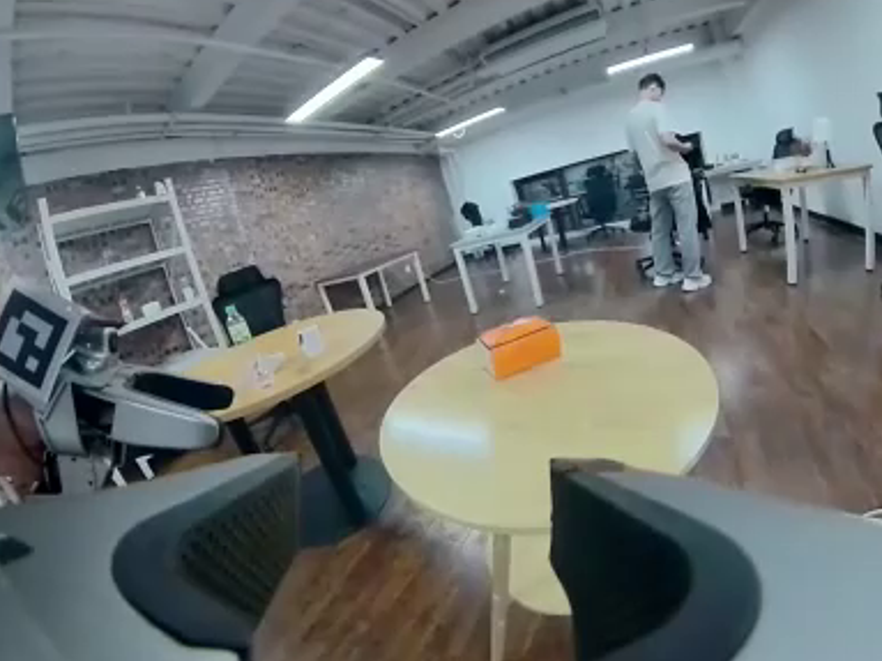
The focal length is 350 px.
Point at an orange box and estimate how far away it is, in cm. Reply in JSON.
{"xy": [516, 346], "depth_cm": 66.3}
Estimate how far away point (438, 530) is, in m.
1.110
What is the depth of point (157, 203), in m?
2.245
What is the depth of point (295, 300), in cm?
385.6
